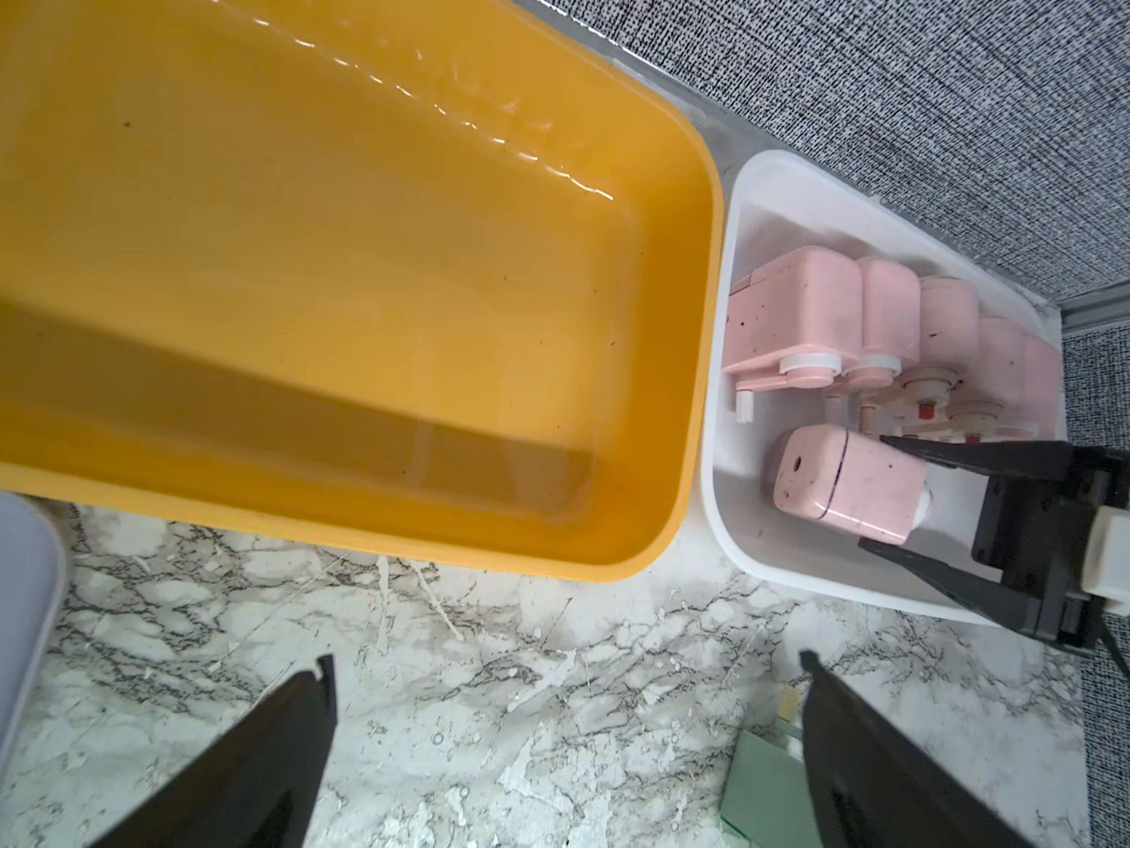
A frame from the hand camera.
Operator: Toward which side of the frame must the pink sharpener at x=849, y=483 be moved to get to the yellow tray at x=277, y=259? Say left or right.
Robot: Left.
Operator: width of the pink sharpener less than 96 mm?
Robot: Yes.
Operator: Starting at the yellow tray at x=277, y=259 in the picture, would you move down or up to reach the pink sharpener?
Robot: Down.
